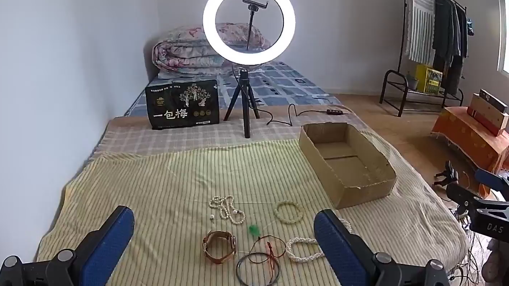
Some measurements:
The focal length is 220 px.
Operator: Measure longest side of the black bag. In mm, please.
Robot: roughly 234 mm
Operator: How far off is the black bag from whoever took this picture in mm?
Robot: roughly 698 mm
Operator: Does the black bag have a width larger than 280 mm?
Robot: no
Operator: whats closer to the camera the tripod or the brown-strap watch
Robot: the brown-strap watch
